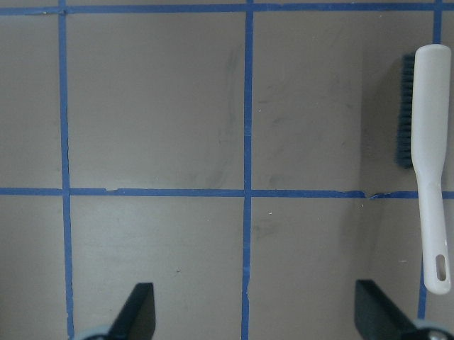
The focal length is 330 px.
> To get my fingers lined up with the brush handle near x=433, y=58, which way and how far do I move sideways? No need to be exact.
right by 22 cm
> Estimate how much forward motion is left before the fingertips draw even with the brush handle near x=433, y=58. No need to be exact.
roughly 22 cm
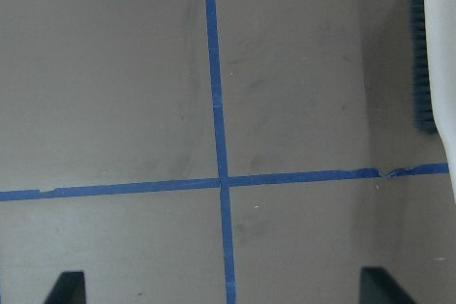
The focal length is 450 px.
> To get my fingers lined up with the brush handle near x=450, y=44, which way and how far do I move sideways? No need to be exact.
right by 22 cm
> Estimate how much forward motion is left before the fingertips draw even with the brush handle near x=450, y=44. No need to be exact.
roughly 24 cm
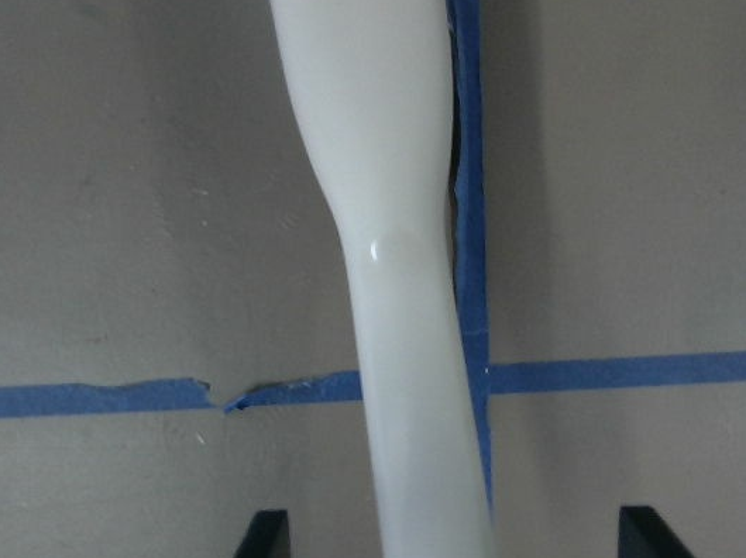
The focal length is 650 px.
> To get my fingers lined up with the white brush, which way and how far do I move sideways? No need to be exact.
left by 2 cm
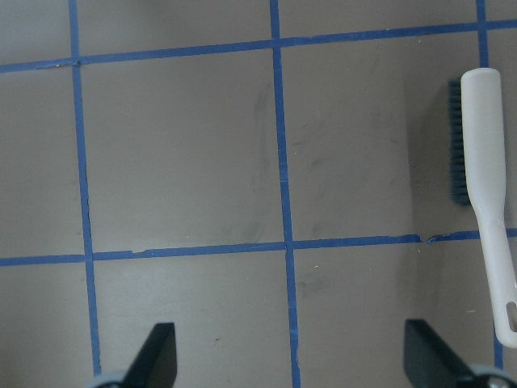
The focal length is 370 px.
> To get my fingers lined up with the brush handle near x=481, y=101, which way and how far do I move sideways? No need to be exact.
right by 21 cm
